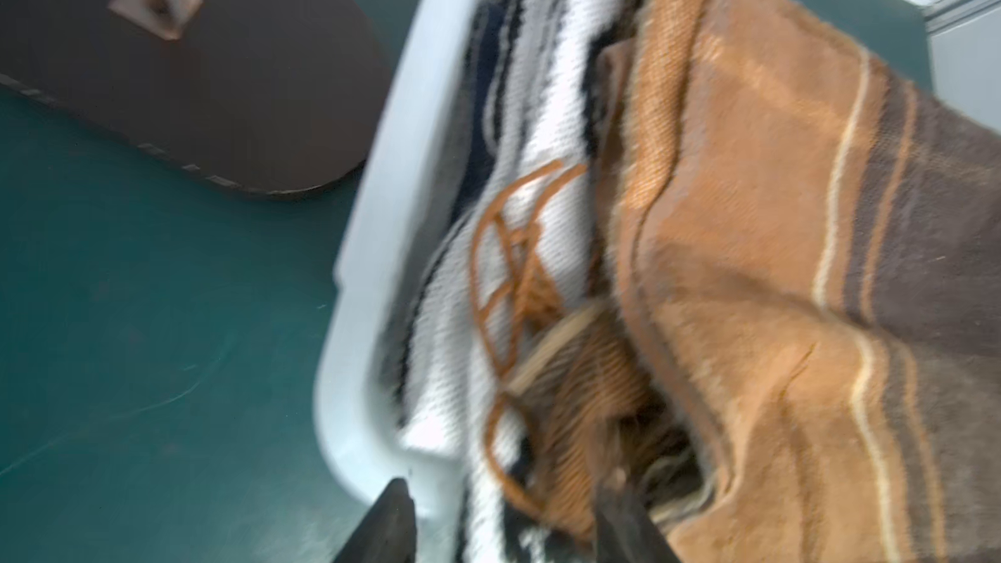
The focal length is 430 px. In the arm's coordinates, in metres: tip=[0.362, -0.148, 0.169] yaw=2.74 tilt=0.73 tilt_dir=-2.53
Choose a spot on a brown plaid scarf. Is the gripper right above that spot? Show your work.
Brown plaid scarf: pixel (820, 246)
Spot straight below the gripper: (445, 450)
Error right in the image: about 0.156 m
Error up in the image: about 0.070 m
Image right, in the arm's axes = (cos(yaw), sin(yaw)) = (cos(2.74), sin(2.74)) = (-0.920, 0.391)
Image up, in the arm's axes = (-sin(yaw), cos(yaw)) = (-0.391, -0.920)
Move = error right * image right + error up * image up = 0.156 * (-0.920, 0.391) + 0.070 * (-0.391, -0.920) = (-0.171, -0.003) m
New position = tip + move = (0.362, -0.148) + (-0.171, -0.003) = (0.191, -0.151) m
Length of the move = sqrt((-0.171)^2 + (-0.003)^2) = 0.171 m
Lined up (within 0.02 m)? 0.171 >= 0.02, so no
